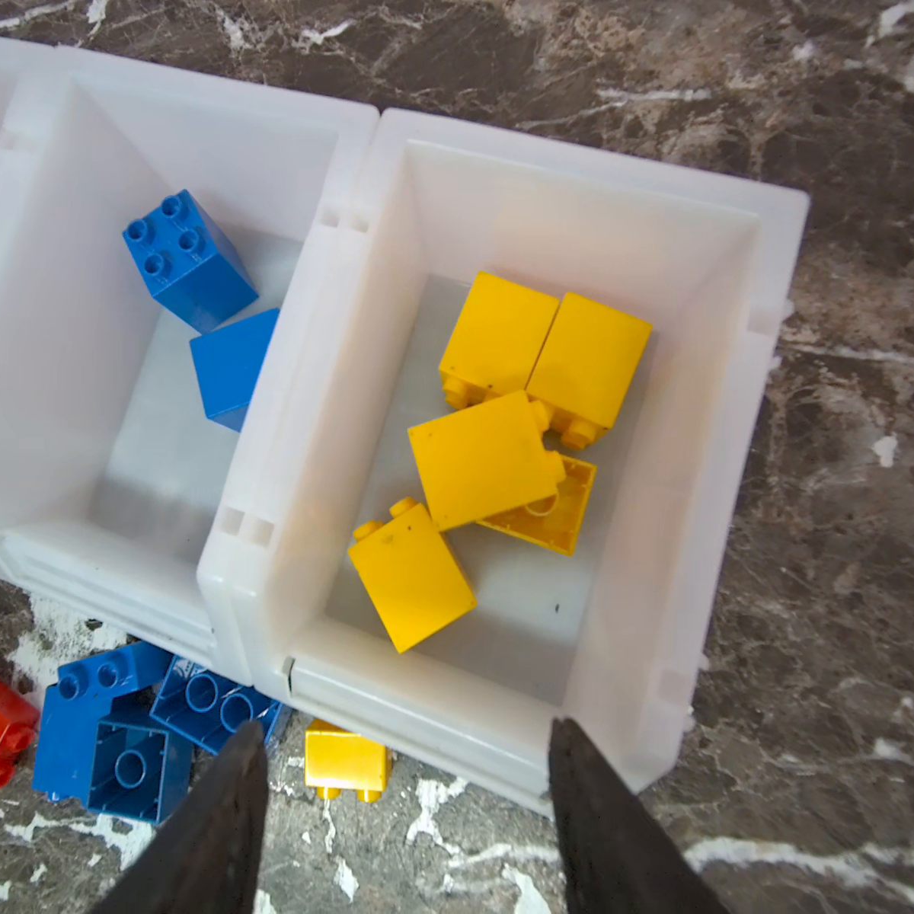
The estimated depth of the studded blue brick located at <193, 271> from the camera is 20.1 cm.
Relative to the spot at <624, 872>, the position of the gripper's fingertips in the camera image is higher.
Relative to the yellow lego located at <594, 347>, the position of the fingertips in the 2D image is lower.
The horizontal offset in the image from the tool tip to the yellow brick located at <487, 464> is 2.7 cm to the right.
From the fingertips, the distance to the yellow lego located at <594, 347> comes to 13.8 cm.
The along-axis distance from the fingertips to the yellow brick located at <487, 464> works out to 7.7 cm.
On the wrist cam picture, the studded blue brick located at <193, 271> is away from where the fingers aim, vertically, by 5.7 cm up.
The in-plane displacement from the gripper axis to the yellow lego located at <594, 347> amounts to 6.8 cm to the right and 3.8 cm up.
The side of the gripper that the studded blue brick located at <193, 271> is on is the left.
